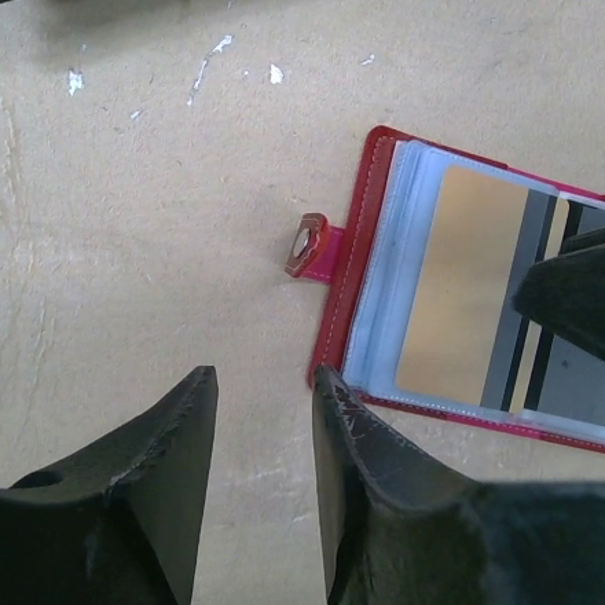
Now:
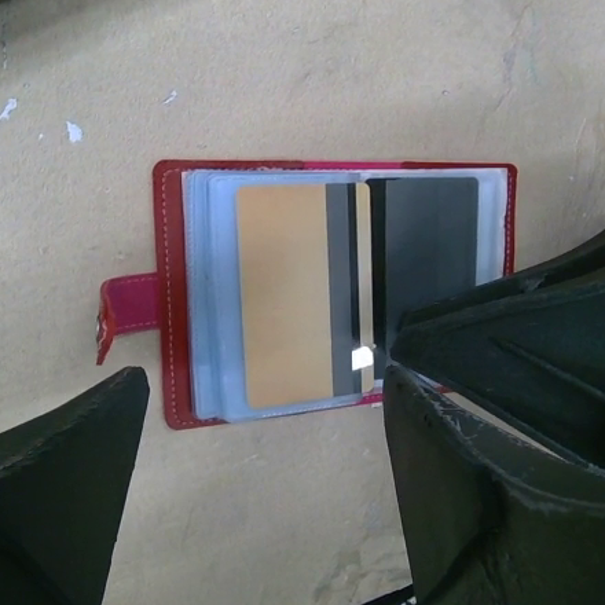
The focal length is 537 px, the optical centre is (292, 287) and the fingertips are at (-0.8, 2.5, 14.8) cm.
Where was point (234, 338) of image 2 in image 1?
[402, 312]
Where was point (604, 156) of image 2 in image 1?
out of view
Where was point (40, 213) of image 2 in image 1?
[229, 143]
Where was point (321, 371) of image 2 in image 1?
[474, 376]
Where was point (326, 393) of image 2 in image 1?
[473, 400]
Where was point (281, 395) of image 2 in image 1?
[429, 385]
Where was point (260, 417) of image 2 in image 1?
[402, 401]
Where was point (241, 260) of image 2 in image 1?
[430, 236]
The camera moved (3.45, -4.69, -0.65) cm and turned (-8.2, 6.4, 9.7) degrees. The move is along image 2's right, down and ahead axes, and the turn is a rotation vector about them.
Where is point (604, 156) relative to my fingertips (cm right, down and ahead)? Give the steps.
In image 1: out of view, so can't triangulate
Depth: about 26.2 cm
Right of the camera: about 15.4 cm
Down from the camera: about -6.5 cm
From the fingertips = (right, down, depth) - fingertips = (15.4, -6.5, 26.2) - (-0.8, 2.5, 14.8) = (16.2, -9.0, 11.4) cm
Would closing now pinch that exact spot? no
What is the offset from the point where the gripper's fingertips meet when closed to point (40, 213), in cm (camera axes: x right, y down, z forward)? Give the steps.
In image 1: (229, 143)
Lens distortion: small
With the camera's turn undone = (229, 143) rotated by (8.2, -6.4, -9.7) degrees = (130, 72)
Shift in y = 72 - 213 = -141 px
Pixels from centre = 72 - 287 = -215 px
Depth = (focal length * move down - pixels from centre * move ahead) / shift = (537 * (-4.69) - (-215) * (-0.65)) / (-141) = (-2518.53 - 139.75) / (-141) = -2658.28 / (-141) = 18.9 cm
Right of the camera = (x - centre x) * depth / focal length = (40 - 292) * 18.9 / 537 = -8.9 cm
Down from the camera = (y - centre y) * depth / focal length = (213 - 287) * 18.9 / 537 = -2.6 cm
From the fingertips = (right, down, depth) - fingertips = (-8.9, -2.6, 18.9) - (-0.8, 2.5, 14.8) = (-8.1, -5.1, 4.1) cm
Would closing now pinch that exact spot? no
